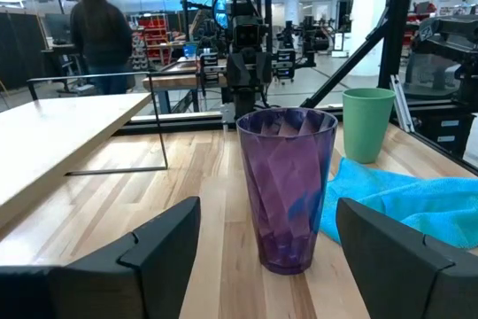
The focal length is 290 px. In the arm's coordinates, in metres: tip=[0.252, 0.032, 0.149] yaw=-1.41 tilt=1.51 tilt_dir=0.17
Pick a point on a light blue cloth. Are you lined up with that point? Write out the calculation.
Light blue cloth: pixel (467, 211)
Spot straight below the gripper: below the image
Offset right in the image ≈ 0.238 m
Offset up in the image ≈ 0.190 m
Image right, in the arm's axes = (cos(yaw), sin(yaw)) = (cos(-1.41), sin(-1.41)) = (0.160, -0.987)
Image up, in the arm's axes = (-sin(yaw), cos(yaw)) = (0.987, 0.160)
Move = offset right × image right + offset up × image up = 0.238 × (0.160, -0.987) + 0.190 × (0.987, 0.160) = (0.226, -0.205) m
New position = tip + move = (0.252, 0.032) + (0.226, -0.205) = (0.478, -0.173) m
Length of the move = √(0.226² + (-0.205)²) = 0.305 m
Lined up (within 0.02 m)? 0.305 ≥ 0.02, so no
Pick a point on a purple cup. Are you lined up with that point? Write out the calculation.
Purple cup: pixel (268, 127)
Spot straight below the gripper: below the image
Offset right in the image ≈ 0.009 m
Offset up in the image ≈ 0.195 m
Image right, in the arm's axes = (cos(yaw), sin(yaw)) = (cos(-1.41), sin(-1.41)) = (0.160, -0.987)
Image up, in the arm's axes = (-sin(yaw), cos(yaw)) = (0.987, 0.160)
Move = offset right × image right + offset up × image up = 0.009 × (0.160, -0.987) + 0.195 × (0.987, 0.160) = (0.194, 0.022) m
New position = tip + move = (0.252, 0.032) + (0.194, 0.022) = (0.446, 0.054) m
Length of the move = √(0.194² + 0.022²) = 0.195 m
Lined up (within 0.02 m)? 0.195 ≥ 0.02, so no
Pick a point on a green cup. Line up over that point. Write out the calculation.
Green cup: pixel (366, 102)
Spot straight below the gripper: below the image
Offset right in the image ≈ 0.179 m
Offset up in the image ≈ 0.373 m
Image right, in the arm's axes = (cos(yaw), sin(yaw)) = (cos(-1.41), sin(-1.41)) = (0.160, -0.987)
Image up, in the arm's axes = (-sin(yaw), cos(yaw)) = (0.987, 0.160)
Move = offset right × image right + offset up × image up = 0.179 × (0.160, -0.987) + 0.373 × (0.987, 0.160) = (0.397, -0.117) m
New position = tip + move = (0.252, 0.032) + (0.397, -0.117) = (0.649, -0.085) m
Length of the move = √(0.397² + (-0.117)²) = 0.414 m
Lined up to begin with (within 0.02 m)? 0.414 ≥ 0.02, so no
